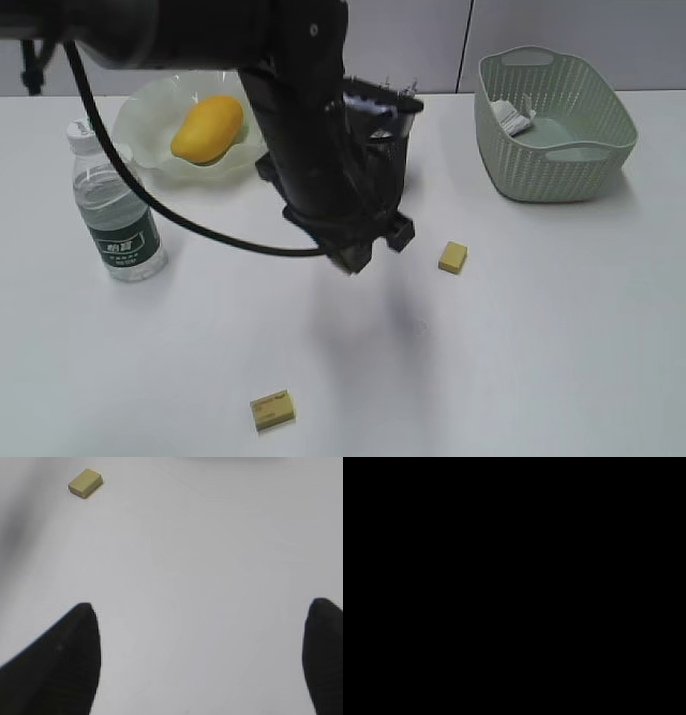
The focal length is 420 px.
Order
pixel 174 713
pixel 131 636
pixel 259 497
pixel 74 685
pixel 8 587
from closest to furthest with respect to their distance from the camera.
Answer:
1. pixel 74 685
2. pixel 174 713
3. pixel 131 636
4. pixel 8 587
5. pixel 259 497

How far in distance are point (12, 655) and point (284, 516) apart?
288 mm

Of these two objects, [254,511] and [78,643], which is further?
[254,511]

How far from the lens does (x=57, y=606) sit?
0.399 m

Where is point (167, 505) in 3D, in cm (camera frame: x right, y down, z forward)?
(-0.5, -8.6, 45.4)

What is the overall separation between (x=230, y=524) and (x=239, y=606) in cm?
9.6

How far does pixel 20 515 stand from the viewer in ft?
1.515

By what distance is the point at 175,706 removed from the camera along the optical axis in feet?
1.122

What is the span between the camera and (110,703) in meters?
0.348

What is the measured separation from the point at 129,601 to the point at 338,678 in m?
0.308

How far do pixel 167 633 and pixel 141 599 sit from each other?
43 millimetres

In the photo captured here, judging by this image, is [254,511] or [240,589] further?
[254,511]

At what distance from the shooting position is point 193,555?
0.417 meters

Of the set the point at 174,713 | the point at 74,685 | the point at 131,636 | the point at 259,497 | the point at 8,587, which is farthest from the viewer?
the point at 259,497

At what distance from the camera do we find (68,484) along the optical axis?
1.537ft

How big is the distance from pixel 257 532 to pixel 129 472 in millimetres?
167

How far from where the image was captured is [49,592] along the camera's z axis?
0.407 metres

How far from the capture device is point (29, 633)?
1.269ft

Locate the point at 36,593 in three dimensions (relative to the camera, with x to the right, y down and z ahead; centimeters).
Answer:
(-12.4, 0.6, 40.8)

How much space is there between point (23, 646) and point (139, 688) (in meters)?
0.109

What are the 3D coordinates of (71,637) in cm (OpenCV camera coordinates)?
(-2.3, 1.2, 10.1)

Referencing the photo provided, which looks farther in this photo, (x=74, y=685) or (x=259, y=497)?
(x=259, y=497)

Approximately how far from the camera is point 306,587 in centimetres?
38.8
